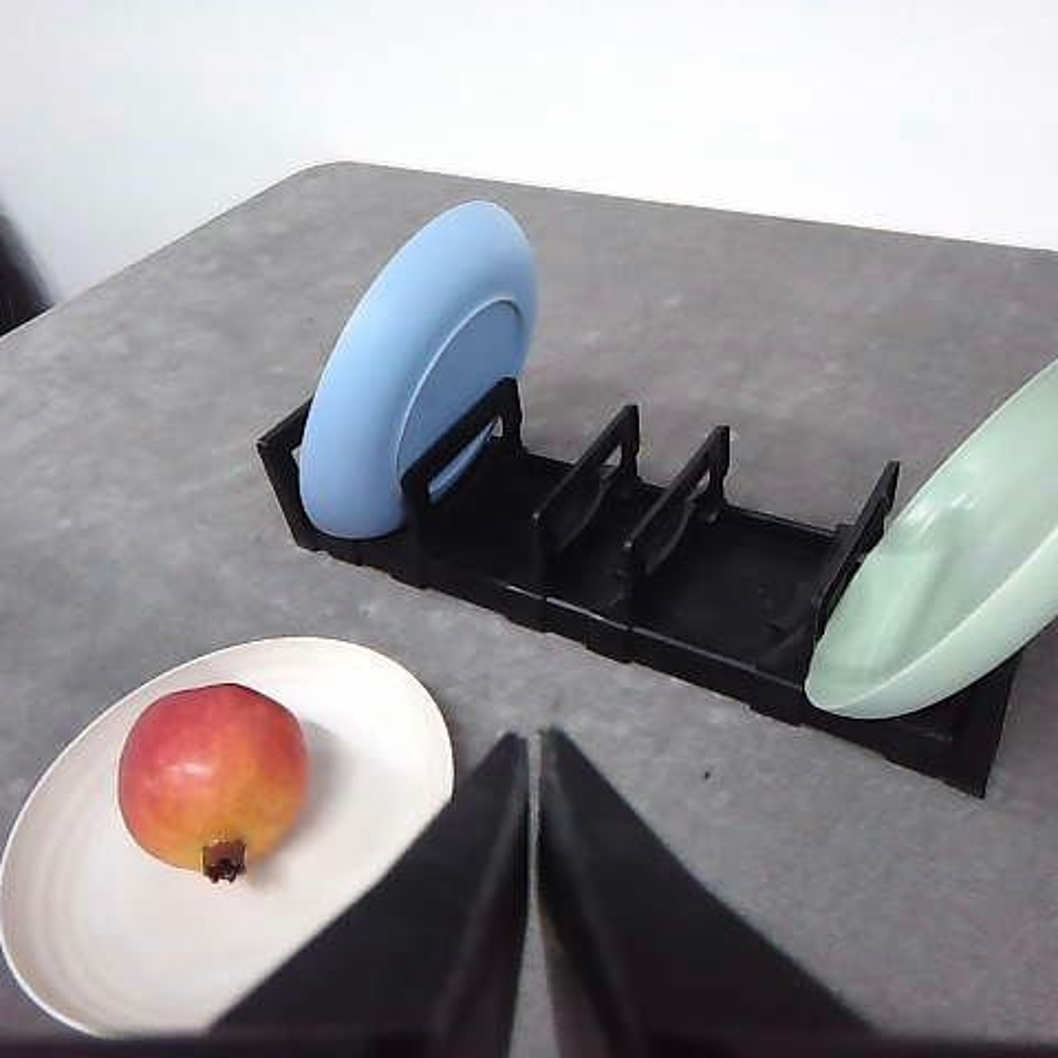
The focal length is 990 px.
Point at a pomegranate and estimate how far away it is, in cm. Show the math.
Position in the image: (214, 754)
Opposite edges: (128, 735), (294, 818)
Size in pixels = sqrt((294 - 128)**2 + (818 - 735)**2) = 186 px
True size ~ 7.9 cm
Distance = focal length * true size / size in pixels = 990 * 7.9 / 186 = 42.0 cm
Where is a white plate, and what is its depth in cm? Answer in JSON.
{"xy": [122, 942], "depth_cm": 42.2}
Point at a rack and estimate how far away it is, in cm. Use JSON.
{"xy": [679, 583], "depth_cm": 53.0}
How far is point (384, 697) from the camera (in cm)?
49.3
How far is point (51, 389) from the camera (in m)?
0.813
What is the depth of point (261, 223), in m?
1.015
